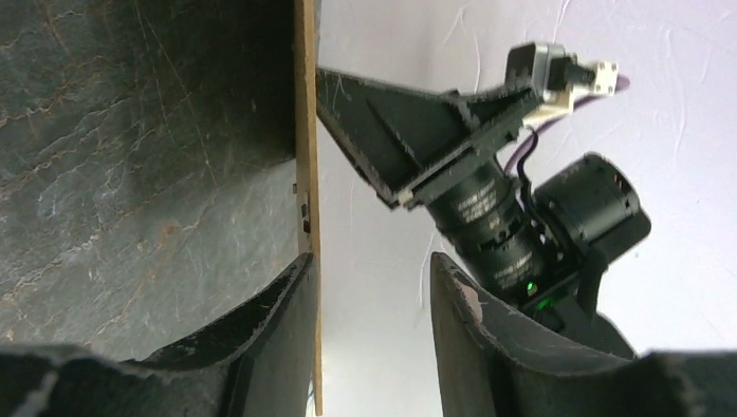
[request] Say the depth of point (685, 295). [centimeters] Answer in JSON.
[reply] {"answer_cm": 50.1}
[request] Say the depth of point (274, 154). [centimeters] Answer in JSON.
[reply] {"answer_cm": 39.0}
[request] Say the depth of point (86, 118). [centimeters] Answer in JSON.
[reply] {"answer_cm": 19.0}
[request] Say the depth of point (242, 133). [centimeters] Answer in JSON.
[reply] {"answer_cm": 32.9}
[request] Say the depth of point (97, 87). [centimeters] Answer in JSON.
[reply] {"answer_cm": 19.3}
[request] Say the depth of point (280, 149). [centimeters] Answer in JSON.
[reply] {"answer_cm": 40.3}
